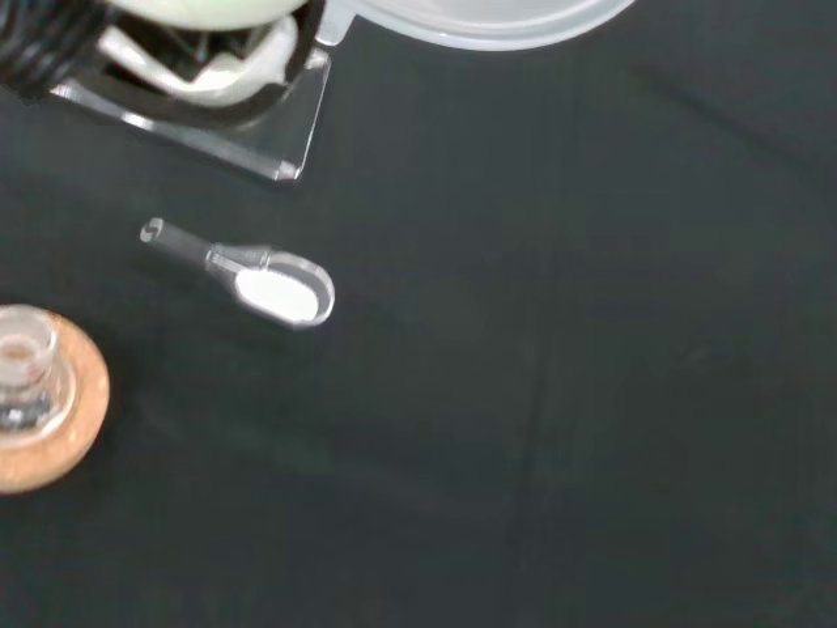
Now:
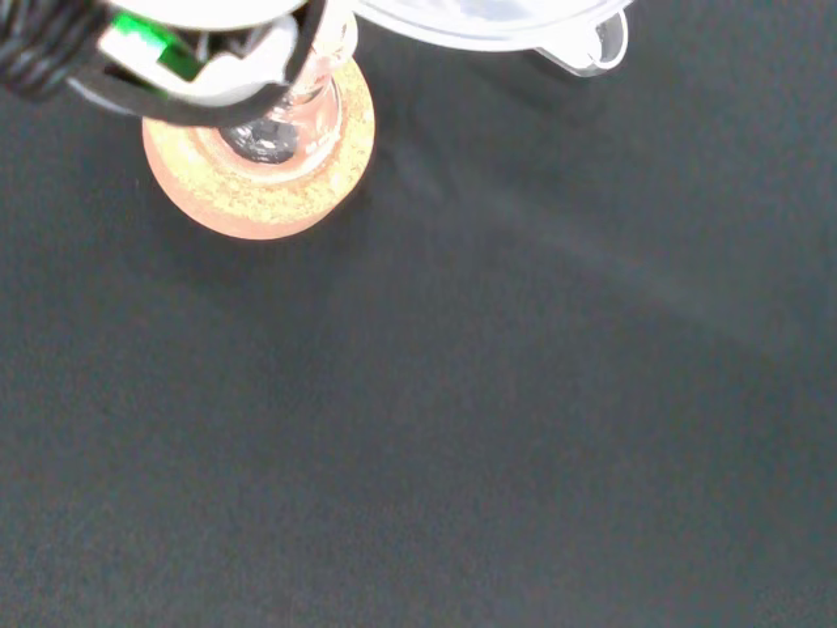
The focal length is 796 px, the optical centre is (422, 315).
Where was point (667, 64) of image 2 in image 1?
[375, 308]
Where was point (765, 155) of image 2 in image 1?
[464, 369]
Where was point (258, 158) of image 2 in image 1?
[8, 429]
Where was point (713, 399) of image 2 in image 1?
[436, 577]
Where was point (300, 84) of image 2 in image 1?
[20, 377]
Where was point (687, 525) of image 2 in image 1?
out of view
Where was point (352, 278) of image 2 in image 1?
[100, 514]
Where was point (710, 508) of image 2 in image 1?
out of view
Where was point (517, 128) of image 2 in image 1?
[248, 372]
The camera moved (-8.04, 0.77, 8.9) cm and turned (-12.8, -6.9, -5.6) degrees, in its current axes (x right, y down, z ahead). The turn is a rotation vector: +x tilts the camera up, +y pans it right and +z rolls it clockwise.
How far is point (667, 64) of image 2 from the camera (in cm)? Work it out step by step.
Same point in image 1: (375, 308)
Lens distortion: small
Without the rotation = (375, 308) rotated by (12.8, 6.9, 5.6) degrees = (481, 127)
Shift in x = 481 - 667 = -186 px
Pixels from centre = 481 - 422 = 59 px
Depth = (focal length * move right - pixels from centre * move ahead) / shift = (796 * (-8.04) - 59 * 8.9) / (-186) = (-6399.84 - 525.1) / (-186) = -6924.94 / (-186) = 37.2 cm
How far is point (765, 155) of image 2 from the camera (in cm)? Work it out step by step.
Same point in image 1: (464, 369)
Lens distortion: small
Without the rotation = (464, 369) rotated by (12.8, 6.9, 5.6) degrees = (566, 198)
Shift in x = 566 - 765 = -199 px
Pixels from centre = 566 - 422 = 144 px
Depth = (focal length * move right - pixels from centre * move ahead) / shift = (796 * (-8.04) - 144 * 8.9) / (-199) = (-6399.84 - 1281.6) / (-199) = -7681.44 / (-199) = 38.6 cm
